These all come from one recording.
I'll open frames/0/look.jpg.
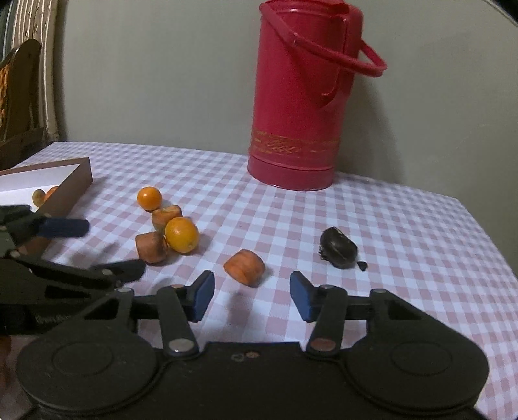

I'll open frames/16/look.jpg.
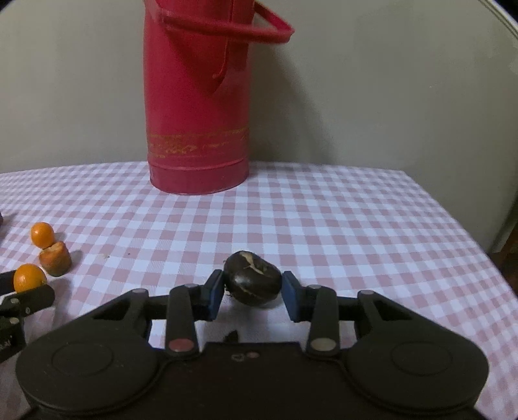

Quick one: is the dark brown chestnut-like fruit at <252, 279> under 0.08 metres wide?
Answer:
Yes
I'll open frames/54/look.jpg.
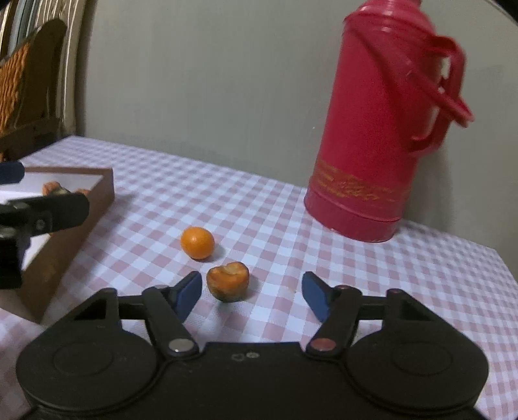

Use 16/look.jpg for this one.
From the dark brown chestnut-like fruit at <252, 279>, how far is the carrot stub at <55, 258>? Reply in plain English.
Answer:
Around 0.187 metres, point to point.
